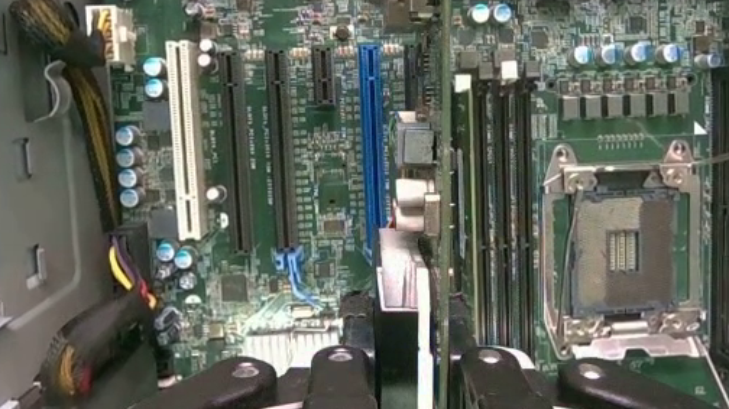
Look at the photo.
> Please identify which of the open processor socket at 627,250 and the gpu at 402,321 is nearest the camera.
The gpu.
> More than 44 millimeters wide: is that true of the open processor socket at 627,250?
Yes.
